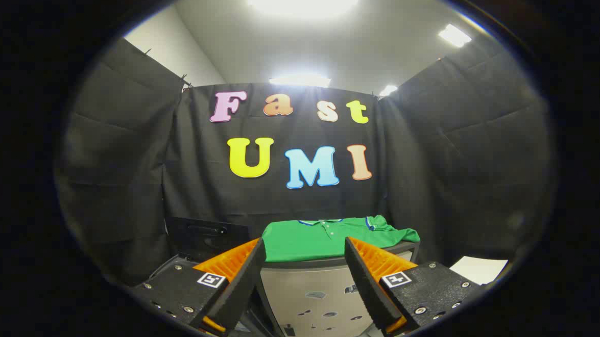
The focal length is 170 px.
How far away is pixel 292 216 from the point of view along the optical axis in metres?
1.041

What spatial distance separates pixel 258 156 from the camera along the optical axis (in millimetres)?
1125

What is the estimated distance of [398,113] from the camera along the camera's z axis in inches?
43.75

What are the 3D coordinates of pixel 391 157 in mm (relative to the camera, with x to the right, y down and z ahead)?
(686, -95, 1119)

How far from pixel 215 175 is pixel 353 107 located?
1.259 m

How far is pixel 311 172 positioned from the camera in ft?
3.687

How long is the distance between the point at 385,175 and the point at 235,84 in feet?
4.955

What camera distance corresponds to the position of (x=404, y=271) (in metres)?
0.064

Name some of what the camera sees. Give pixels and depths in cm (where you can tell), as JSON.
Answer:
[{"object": "dark lid", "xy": [208, 232], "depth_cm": 50.1}, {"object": "grey washing machine", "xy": [315, 296]}, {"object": "green shirt", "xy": [315, 240], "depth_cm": 39.4}]

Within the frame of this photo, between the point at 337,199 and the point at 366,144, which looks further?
the point at 366,144

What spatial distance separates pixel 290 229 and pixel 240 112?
1.068 meters

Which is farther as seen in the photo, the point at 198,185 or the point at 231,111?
the point at 231,111

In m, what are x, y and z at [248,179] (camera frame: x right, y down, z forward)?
(-0.339, 0.084, 1.073)

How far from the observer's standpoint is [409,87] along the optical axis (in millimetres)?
962

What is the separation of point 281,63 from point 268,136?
1.965 m

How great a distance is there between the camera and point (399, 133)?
109.1 cm

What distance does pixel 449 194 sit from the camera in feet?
2.164

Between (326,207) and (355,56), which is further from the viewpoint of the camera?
(355,56)
